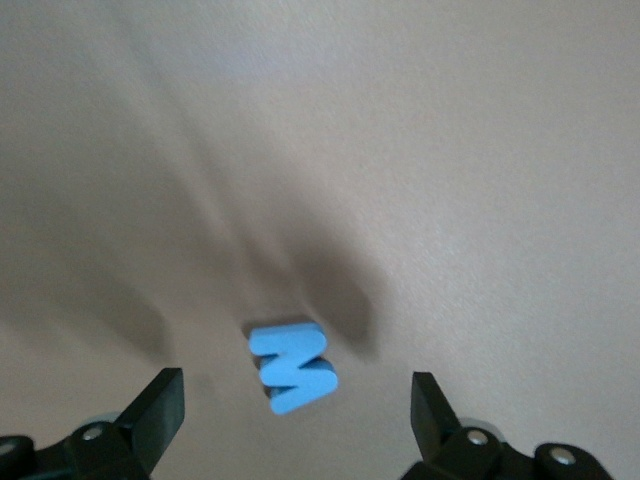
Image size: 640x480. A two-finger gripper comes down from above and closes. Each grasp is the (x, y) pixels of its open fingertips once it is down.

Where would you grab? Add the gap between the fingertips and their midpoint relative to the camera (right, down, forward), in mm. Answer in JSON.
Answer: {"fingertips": [[230, 349], [355, 367]], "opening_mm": 55, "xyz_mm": [-13, 50, 168]}

